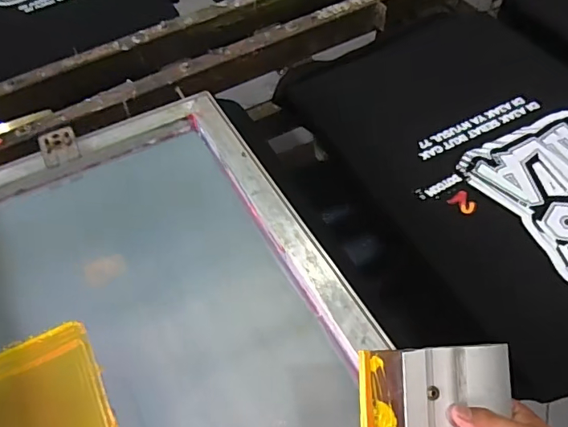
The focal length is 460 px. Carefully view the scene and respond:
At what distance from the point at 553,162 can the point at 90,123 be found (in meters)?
0.700

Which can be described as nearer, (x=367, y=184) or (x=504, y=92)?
(x=367, y=184)

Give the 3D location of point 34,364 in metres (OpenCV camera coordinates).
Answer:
(-0.274, 0.166, 0.483)

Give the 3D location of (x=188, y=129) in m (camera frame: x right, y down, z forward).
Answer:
(-0.150, -0.127, 0.731)

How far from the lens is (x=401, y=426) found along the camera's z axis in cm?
35.7

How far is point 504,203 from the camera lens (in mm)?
642

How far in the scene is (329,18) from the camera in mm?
875

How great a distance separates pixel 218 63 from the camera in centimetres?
81.5

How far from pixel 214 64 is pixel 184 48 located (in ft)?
0.438

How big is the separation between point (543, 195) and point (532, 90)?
8.14 inches

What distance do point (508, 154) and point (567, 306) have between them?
23.5cm

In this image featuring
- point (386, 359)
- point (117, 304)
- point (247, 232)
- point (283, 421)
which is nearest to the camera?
point (386, 359)

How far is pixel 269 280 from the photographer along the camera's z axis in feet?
1.868

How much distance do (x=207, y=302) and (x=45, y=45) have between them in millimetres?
776

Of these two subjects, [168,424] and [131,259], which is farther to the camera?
[131,259]

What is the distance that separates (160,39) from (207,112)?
0.259 meters

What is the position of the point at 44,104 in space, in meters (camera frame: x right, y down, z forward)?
(-0.427, -0.189, 0.830)

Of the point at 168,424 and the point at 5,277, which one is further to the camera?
the point at 5,277

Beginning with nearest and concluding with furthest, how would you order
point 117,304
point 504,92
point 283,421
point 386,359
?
point 386,359
point 283,421
point 117,304
point 504,92

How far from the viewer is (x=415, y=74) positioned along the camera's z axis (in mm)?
803

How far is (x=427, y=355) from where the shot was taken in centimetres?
37.1

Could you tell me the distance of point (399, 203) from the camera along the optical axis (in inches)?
25.95

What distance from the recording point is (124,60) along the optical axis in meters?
0.868
